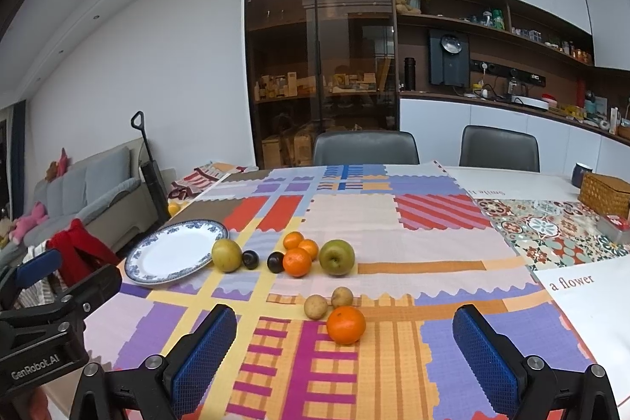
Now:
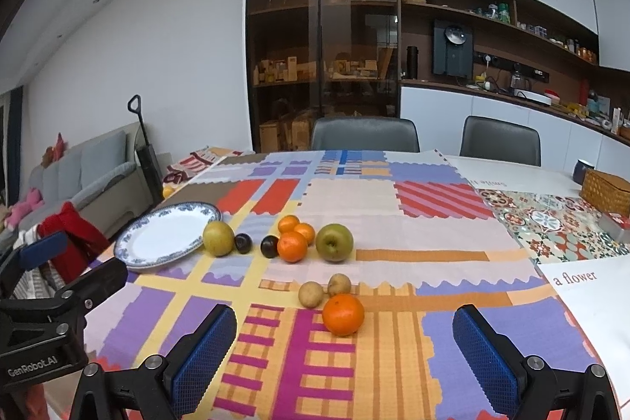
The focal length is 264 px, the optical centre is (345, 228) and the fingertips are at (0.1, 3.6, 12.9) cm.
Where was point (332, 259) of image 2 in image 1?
[335, 273]
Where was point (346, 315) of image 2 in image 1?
[348, 325]
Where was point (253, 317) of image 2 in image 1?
[262, 329]
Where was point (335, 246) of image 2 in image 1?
[338, 261]
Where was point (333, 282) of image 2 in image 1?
[336, 295]
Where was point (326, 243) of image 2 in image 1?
[329, 258]
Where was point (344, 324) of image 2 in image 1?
[346, 334]
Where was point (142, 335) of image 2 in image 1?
[155, 347]
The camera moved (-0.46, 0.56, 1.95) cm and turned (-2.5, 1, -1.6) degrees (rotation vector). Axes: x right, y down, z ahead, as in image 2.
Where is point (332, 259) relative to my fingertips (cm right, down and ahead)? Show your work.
Match in image 1: (335, 273)
Lens distortion: small
Without the rotation = (335, 273) rotated by (2.5, -1, 1.6) degrees = (329, 261)
Parallax in x = 329 - 332 = -3 px, too small to triangulate
Estimated depth ~ 33.1 cm
Right of the camera ~ -1.5 cm
Down from the camera ~ 4.0 cm
From the fingertips = (right, down, depth) - fingertips = (-1.5, 4.0, 33.1) - (0.1, 3.6, 12.9) = (-1.6, 0.4, 20.2) cm
Between the fingers? no
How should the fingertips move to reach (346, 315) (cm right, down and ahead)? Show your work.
Match in image 1: (348, 325)
Lens distortion: small
Without the rotation = (348, 325) rotated by (2.5, -1, 1.6) degrees = (341, 312)
Parallax in x = 341 - 346 = -5 px, too small to triangulate
Estimated depth ~ 23.0 cm
Right of the camera ~ 0.1 cm
Down from the camera ~ 7.9 cm
From the fingertips = (right, down, depth) - fingertips = (0.1, 7.9, 23.0) - (0.1, 3.6, 12.9) = (0.0, 4.3, 10.1) cm
Between the fingers? no
